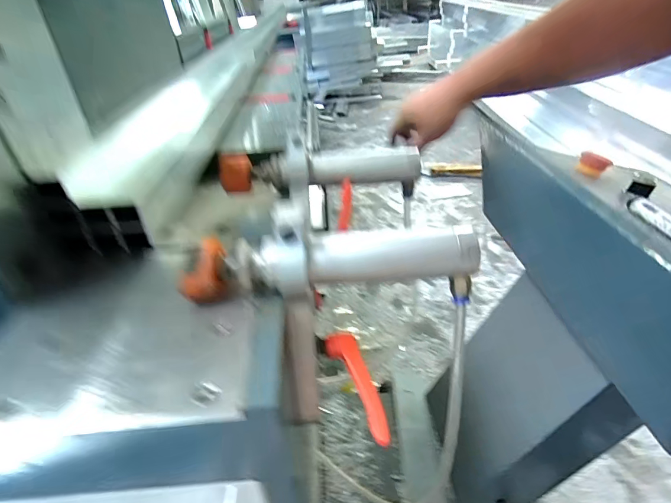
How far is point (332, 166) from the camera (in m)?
0.389
